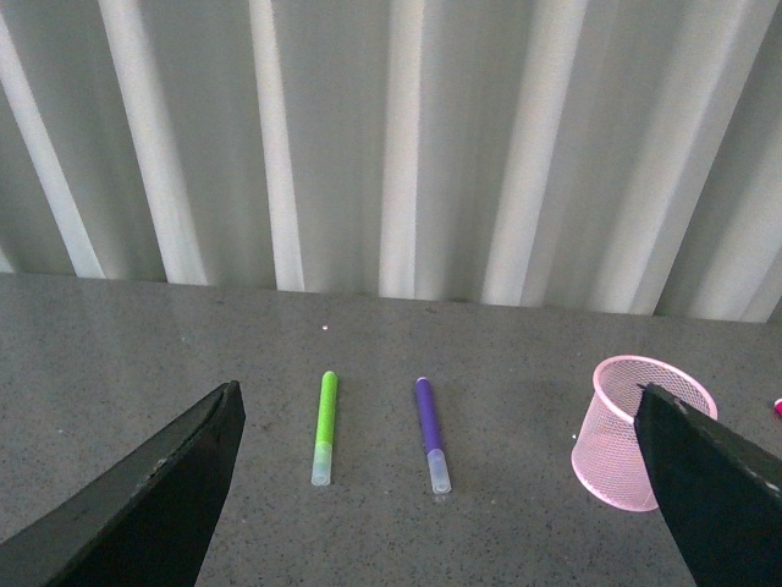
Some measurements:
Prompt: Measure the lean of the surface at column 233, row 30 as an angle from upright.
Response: around 8°

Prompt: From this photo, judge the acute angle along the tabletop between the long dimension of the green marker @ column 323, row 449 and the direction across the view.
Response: around 87°

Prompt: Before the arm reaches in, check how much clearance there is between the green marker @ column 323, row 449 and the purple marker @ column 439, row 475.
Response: around 81mm

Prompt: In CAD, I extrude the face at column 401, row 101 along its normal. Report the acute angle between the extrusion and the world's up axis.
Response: around 88°

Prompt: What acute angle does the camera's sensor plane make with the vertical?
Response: around 30°

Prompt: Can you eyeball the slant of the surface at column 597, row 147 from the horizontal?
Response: around 86°

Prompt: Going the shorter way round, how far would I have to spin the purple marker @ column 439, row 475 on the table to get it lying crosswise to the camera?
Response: around 86°

